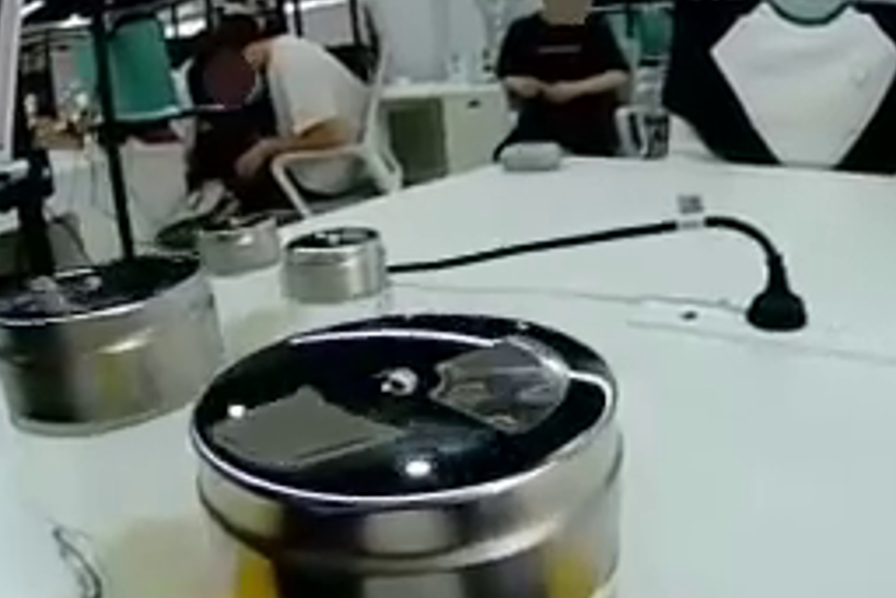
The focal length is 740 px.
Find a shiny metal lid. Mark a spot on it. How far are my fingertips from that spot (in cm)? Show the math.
Where the fingertips would meet: pixel (492, 594), depth ≈ 12.8 cm
Shiny metal lid: pixel (411, 470), depth ≈ 7.4 cm
Ahead = object depth - fingertip depth = 7.4 - 12.8 = -5.4 cm
Right of the fingertips ≈ -1.3 cm
Down from the fingertips ≈ -3.7 cm
Distance = sqrt(ahead^2 + right^2 + down^2) = sqrt((-5.4)^2 + (-1.3)^2 + (-3.7)^2) = 6.7 cm
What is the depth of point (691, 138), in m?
1.098
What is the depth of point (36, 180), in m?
0.682
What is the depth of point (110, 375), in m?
0.136
